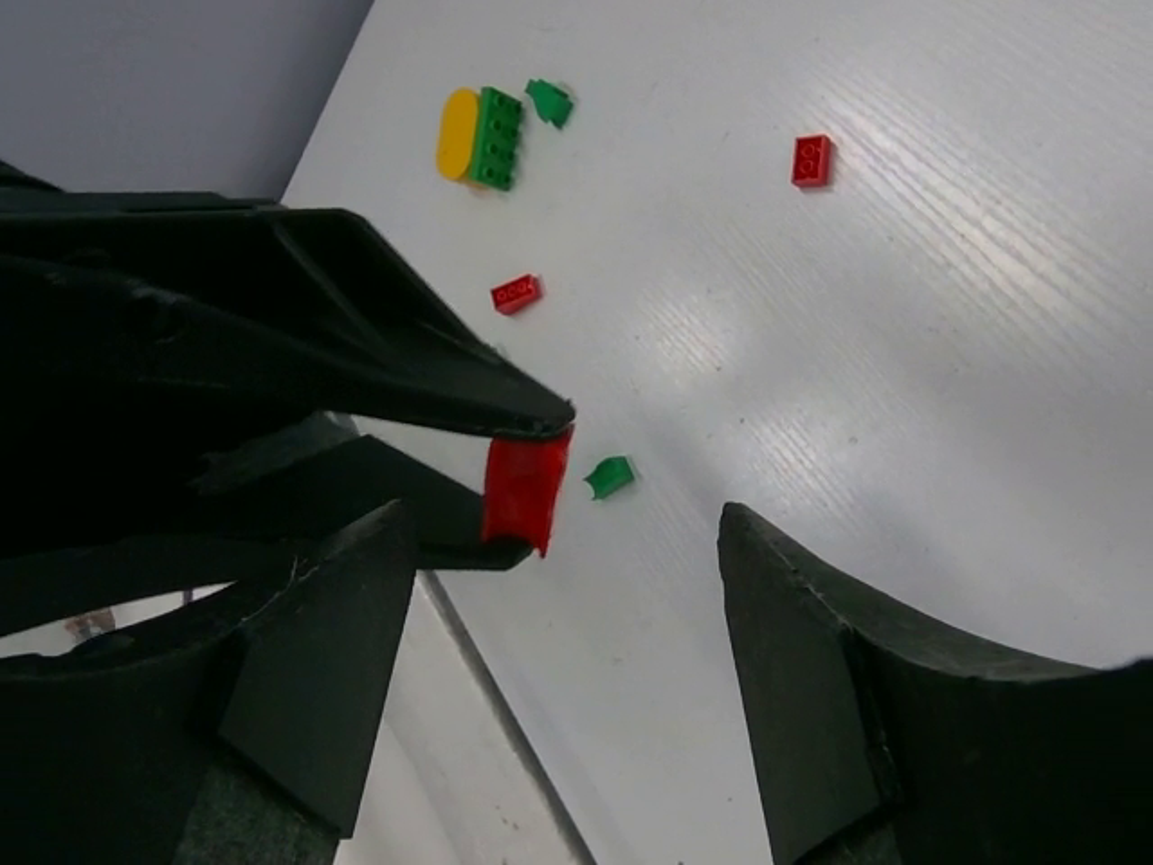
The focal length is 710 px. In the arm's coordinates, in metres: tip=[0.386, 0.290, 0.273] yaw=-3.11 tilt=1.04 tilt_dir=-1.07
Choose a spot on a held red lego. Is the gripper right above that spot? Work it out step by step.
Held red lego: pixel (526, 492)
Spot straight below the gripper: (897, 467)
Gap right in the image ≈ -0.011 m
Gap up in the image ≈ 0.004 m
Image right, in the arm's axes = (cos(yaw), sin(yaw)) = (cos(-3.11), sin(-3.11)) = (-1.000, -0.032)
Image up, in the arm's axes = (-sin(yaw), cos(yaw)) = (0.032, -1.000)
Move = gap right × image right + gap up × image up = -0.011 × (-1.000, -0.032) + 0.004 × (0.032, -1.000) = (0.011, -0.004) m
New position = tip + move = (0.386, 0.290) + (0.011, -0.004) = (0.397, 0.286) m
Distance to move = √(0.011² + (-0.004)²) = 0.012 m
Lined up (within 0.02 m)? 0.012 < 0.02, so yes
